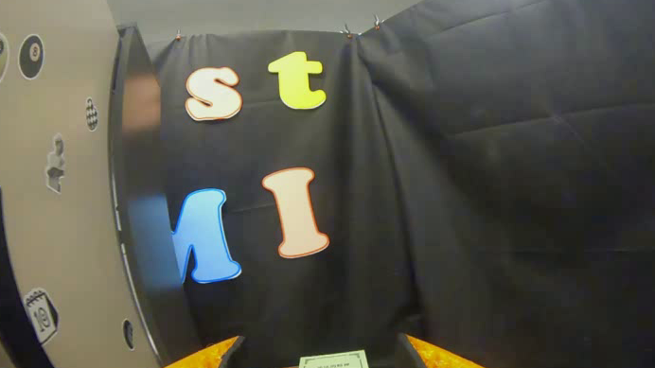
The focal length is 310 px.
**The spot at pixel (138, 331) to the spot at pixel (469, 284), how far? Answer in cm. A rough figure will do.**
79 centimeters

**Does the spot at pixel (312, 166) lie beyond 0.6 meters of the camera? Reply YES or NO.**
YES

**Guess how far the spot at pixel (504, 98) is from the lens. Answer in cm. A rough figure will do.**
65 centimeters

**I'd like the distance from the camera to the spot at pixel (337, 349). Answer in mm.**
876 millimeters

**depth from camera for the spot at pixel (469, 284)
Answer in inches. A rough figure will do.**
29 inches

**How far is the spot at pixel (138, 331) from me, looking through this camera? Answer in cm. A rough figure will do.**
30 centimeters

